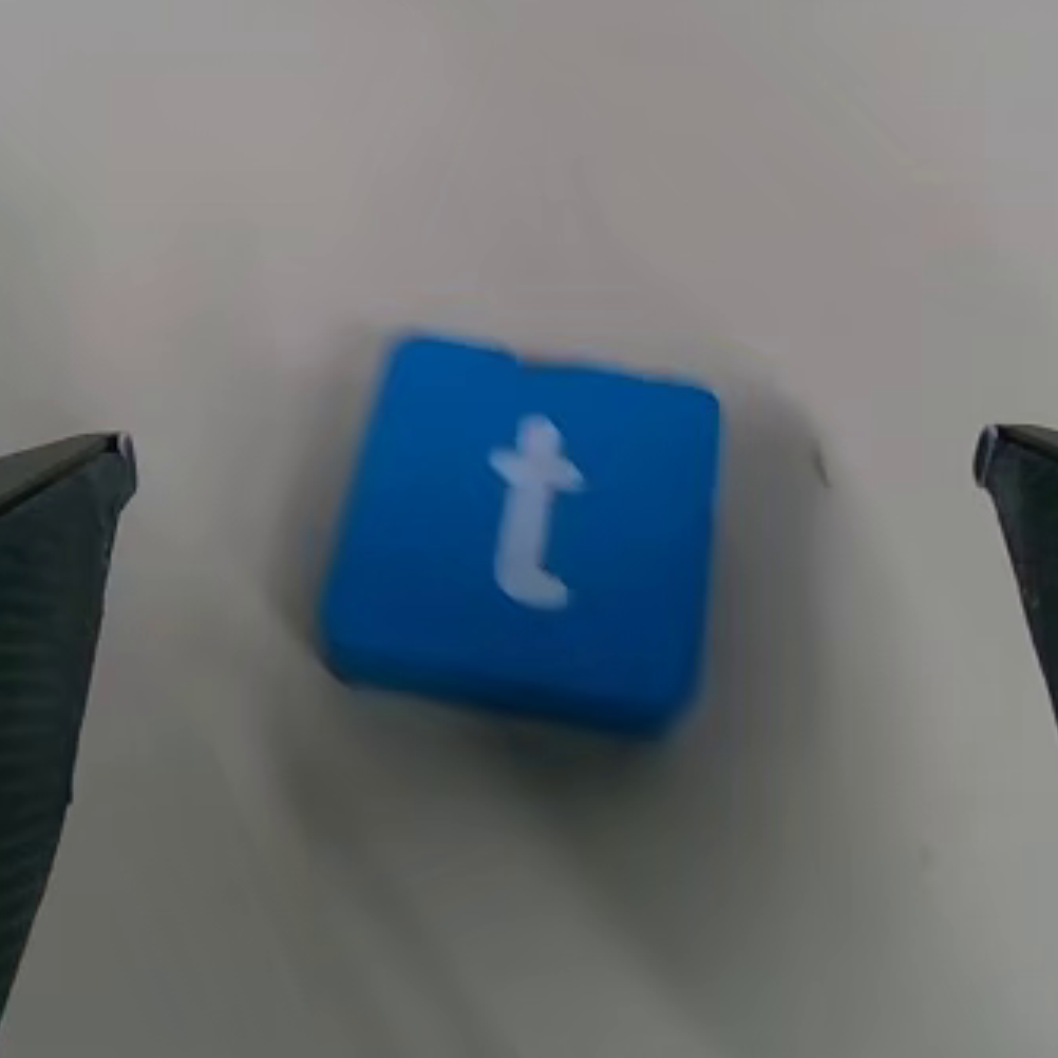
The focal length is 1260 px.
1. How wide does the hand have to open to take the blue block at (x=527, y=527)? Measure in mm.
31 mm.
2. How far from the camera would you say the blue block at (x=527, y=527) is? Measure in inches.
4.2 in.
